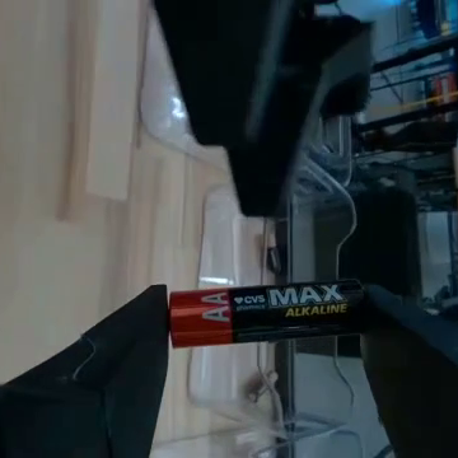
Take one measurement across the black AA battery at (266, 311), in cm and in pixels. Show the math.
Real size ≈ 1.3 cm
Edges: (265, 287), (269, 340)
Size in the image = sqrt((269 - 265)^2 + (340 - 287)^2) = 53 px
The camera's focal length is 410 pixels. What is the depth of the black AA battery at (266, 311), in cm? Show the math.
Distance = focal length * real size / size in the image = 410 * 1.3 / 53 = 10.1 cm
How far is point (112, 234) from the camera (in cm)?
33.7
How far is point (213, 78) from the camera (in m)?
0.077
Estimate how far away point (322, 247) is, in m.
0.632
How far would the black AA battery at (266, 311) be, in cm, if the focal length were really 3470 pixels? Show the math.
Distance = focal length * real size / size in the image = 3470 * 1.3 / 53 = 85.1 cm
